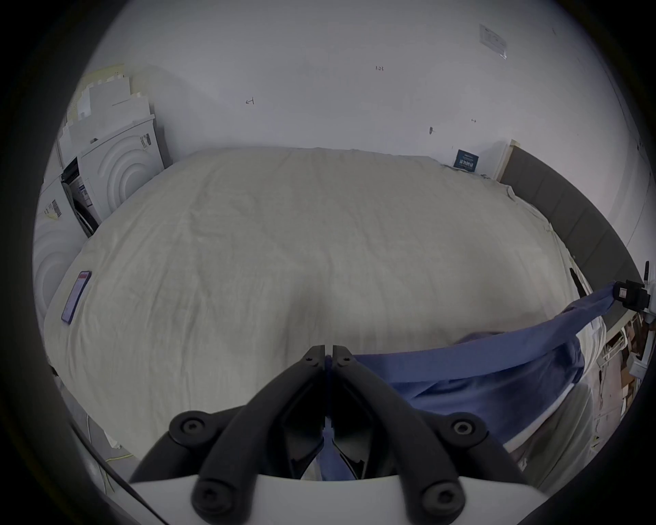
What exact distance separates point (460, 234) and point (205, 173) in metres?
0.864

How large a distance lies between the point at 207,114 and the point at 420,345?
1.336 metres

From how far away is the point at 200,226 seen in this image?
1.219 feet

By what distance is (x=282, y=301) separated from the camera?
271 millimetres

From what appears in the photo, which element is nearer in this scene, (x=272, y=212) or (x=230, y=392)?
(x=230, y=392)

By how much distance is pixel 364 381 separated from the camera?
7.2 centimetres

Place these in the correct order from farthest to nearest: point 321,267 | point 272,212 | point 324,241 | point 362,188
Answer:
point 362,188 → point 272,212 → point 324,241 → point 321,267

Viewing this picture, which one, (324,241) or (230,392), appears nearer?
(230,392)

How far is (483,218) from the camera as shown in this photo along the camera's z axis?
1.618ft

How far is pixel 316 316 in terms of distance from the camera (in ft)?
0.852

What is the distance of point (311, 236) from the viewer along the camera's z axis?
366 mm

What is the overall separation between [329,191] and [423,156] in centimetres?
81.6

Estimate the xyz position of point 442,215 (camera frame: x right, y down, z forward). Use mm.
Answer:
(312, -130, 465)

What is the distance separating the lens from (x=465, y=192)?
0.613 meters

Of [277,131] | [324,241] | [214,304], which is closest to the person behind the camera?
[214,304]

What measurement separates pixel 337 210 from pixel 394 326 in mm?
285

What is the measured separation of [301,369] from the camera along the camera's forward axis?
3.23 inches

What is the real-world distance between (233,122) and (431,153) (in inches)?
44.73

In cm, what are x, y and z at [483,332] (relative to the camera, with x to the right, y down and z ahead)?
(26.4, 11.9, 24.7)

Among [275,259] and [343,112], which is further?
[343,112]

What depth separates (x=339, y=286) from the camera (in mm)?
295

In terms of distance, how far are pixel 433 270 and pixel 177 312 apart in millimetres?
446

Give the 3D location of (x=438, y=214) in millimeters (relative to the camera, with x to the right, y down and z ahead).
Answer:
(301, -135, 468)
